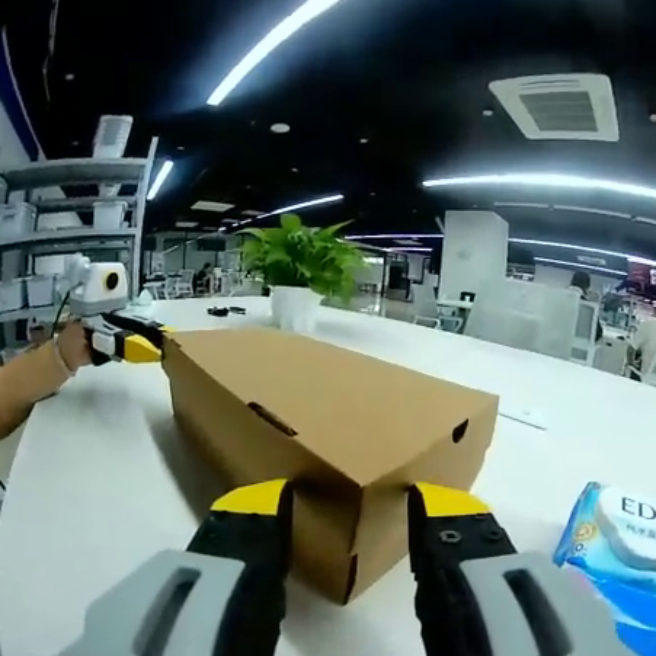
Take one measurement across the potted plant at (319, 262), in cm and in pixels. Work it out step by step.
Real size: about 27.0 cm
Endpoints: (266, 284), (357, 248)
Size in pixels = sqrt((357 - 266)^2 + (284 - 248)^2) = 98 px
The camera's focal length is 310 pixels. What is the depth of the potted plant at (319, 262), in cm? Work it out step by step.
Depth = focal length * real size / size in pixels = 310 * 27.0 / 98 = 85.4 cm
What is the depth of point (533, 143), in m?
2.055
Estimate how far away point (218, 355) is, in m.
0.227
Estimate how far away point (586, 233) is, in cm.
387.4
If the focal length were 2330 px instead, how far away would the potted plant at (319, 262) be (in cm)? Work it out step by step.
Depth = focal length * real size / size in pixels = 2330 * 27.0 / 98 = 641.9 cm
